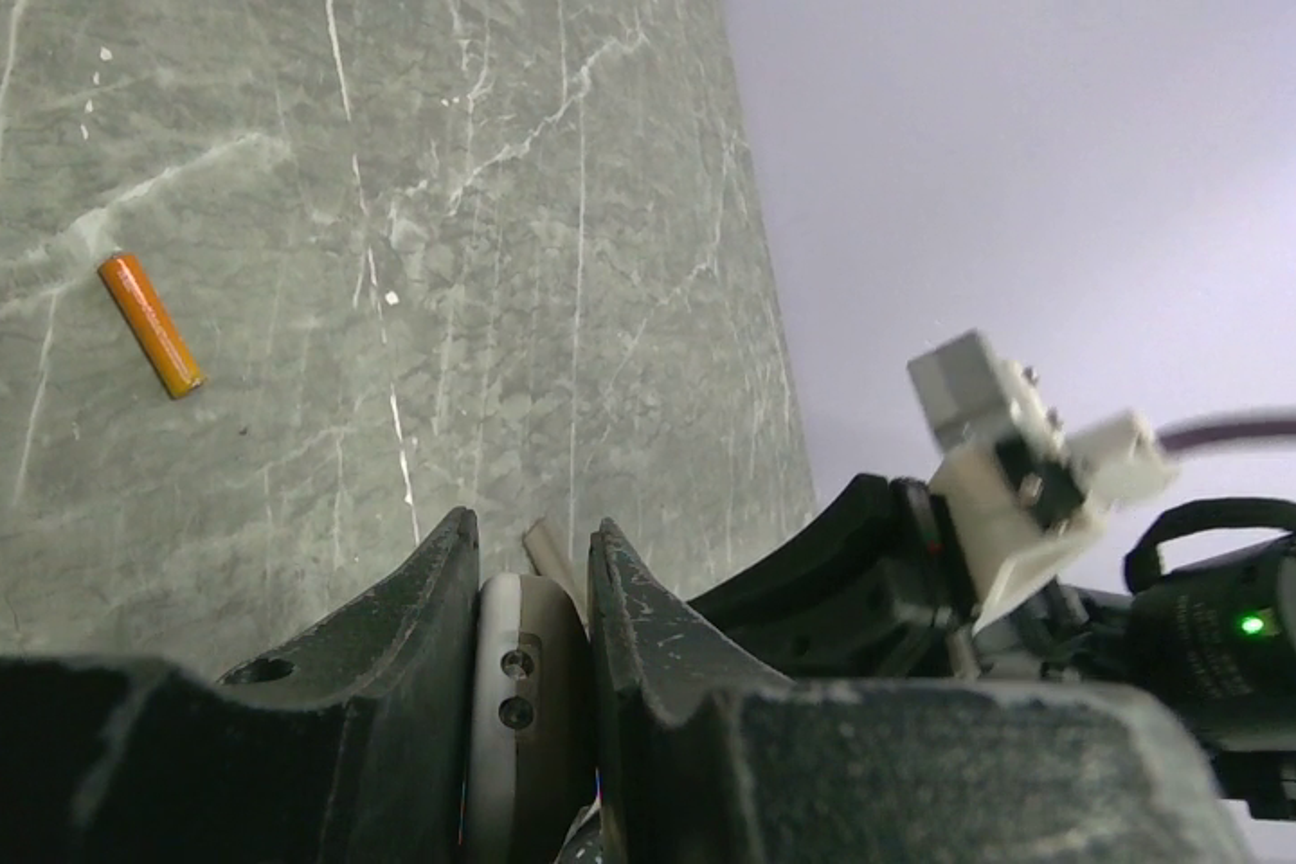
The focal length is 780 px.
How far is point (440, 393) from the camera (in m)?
0.344
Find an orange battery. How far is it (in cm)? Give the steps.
Location: (121, 270)
Edges: (112, 256), (190, 392)
Span in the image = √((190 − 112)² + (392 − 256)²) = 157 px
Physical span ≈ 4.4 cm
Depth = focal length × physical span ÷ span in the image = 780 × 4.4 ÷ 157 = 21.9 cm
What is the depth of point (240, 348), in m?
0.262
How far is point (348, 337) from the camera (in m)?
0.304
